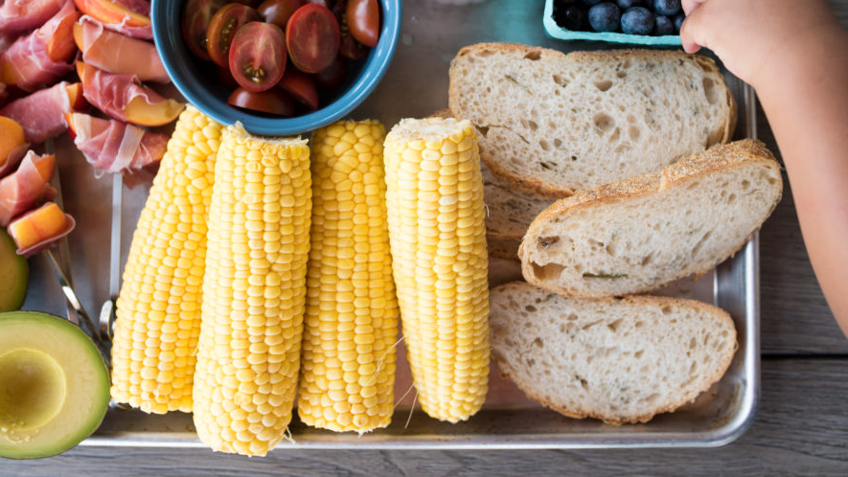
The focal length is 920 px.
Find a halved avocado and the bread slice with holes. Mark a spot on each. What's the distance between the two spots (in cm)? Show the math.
Halved avocado: pixel (24, 384), depth ≈ 48.0 cm
Bread slice with holes: pixel (587, 111), depth ≈ 50.8 cm
Difference in the image plane ≈ 33.2 cm
Depth difference = 50.8 - 48.0 = 2.8 cm
Total distance = sqrt(difference in the image plane^2 + depth difference^2) = sqrt(33.2^2 + 2.8^2) = 33.3 cm
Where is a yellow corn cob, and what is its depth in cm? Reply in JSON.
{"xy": [252, 294], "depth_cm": 45.6}
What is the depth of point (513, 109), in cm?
51.1
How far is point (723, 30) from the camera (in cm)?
46.4
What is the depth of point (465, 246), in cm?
45.8
